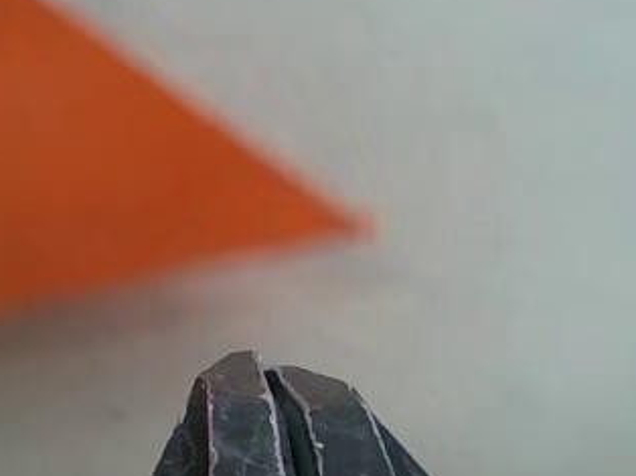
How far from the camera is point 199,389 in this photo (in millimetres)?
79

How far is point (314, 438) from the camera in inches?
2.78

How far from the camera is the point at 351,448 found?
7.0 cm

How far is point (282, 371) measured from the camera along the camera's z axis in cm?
8.4
